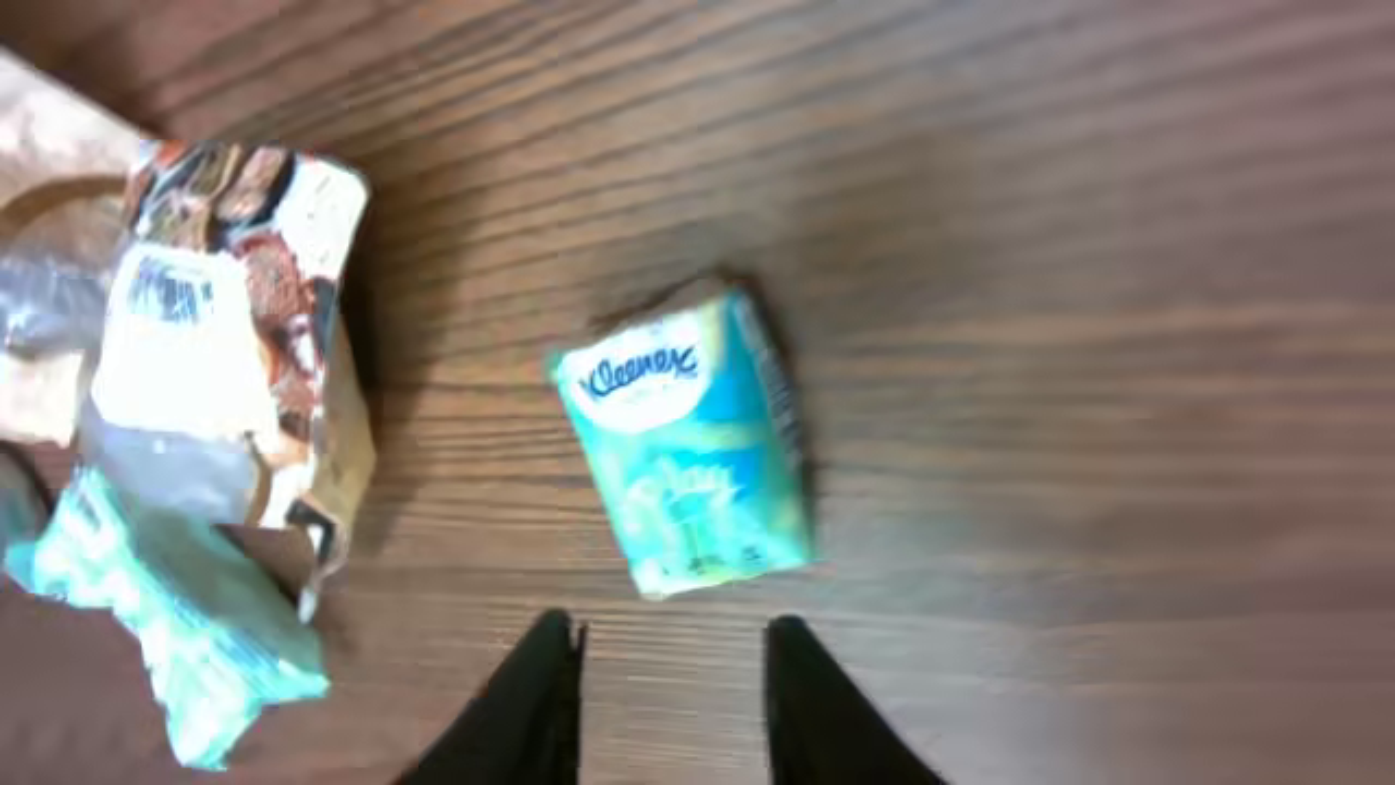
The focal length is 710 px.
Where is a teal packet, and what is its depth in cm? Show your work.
Location: (676, 391)
Edge pixels: (645, 319), (748, 576)
Apparent size = √((748 − 645)² + (576 − 319)²) = 277 px
Real size ≈ 7.3 cm
Distance from the camera = focal length × real size ÷ apparent size = 710 × 7.3 ÷ 277 = 18.7 cm
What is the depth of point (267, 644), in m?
0.243
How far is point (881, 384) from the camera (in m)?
0.189
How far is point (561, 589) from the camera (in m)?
0.237
